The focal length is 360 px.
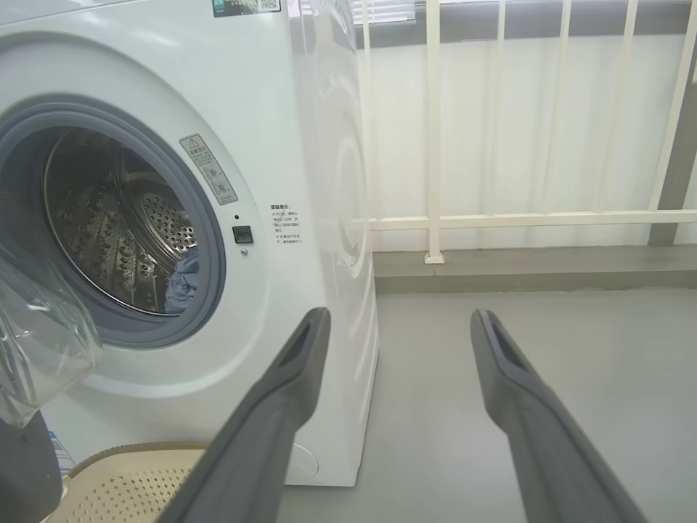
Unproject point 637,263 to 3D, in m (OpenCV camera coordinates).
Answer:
(1.031, 0.001, 1.165)

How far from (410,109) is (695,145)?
0.973 metres

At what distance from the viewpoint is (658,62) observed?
1058 mm

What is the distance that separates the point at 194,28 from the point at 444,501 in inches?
28.32

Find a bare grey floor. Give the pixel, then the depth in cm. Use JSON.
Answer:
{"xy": [652, 378], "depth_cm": 74.5}

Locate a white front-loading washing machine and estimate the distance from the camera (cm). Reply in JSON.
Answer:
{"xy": [303, 146], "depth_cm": 39.4}

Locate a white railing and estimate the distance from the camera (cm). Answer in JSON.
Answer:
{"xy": [579, 217], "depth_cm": 123.5}

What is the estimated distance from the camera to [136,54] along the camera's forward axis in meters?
0.387

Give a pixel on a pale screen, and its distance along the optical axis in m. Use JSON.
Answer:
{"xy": [616, 131], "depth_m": 1.135}

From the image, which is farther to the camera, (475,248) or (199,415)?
(475,248)

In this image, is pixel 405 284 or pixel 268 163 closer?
pixel 268 163

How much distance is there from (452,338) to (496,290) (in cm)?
33.2

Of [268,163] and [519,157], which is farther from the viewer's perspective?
[519,157]

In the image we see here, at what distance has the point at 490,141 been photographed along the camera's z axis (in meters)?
1.252

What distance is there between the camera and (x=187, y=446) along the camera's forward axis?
57.1 centimetres

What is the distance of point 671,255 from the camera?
1.208 metres

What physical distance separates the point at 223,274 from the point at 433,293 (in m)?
0.931

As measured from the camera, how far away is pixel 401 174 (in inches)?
52.50

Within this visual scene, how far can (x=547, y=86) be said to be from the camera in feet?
3.813

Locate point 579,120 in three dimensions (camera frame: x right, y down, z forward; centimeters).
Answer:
(78.2, -48.6, 116.8)

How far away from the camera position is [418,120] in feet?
4.127
